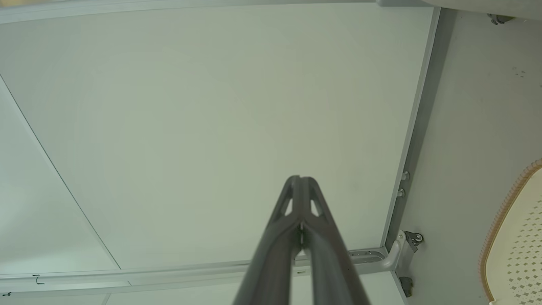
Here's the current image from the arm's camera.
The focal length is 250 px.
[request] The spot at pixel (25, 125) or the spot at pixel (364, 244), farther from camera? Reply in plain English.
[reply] The spot at pixel (364, 244) is farther.
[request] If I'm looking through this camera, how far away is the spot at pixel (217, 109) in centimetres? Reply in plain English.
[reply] Around 76.8 cm.
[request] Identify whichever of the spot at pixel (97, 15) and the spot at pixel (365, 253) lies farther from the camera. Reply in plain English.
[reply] The spot at pixel (365, 253), by depth.
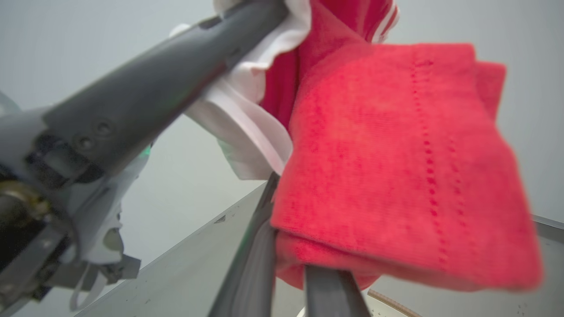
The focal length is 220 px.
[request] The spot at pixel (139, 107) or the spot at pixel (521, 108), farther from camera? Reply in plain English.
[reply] The spot at pixel (521, 108) is farther.
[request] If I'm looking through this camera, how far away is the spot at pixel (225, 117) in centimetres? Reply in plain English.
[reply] Around 8.8 cm.
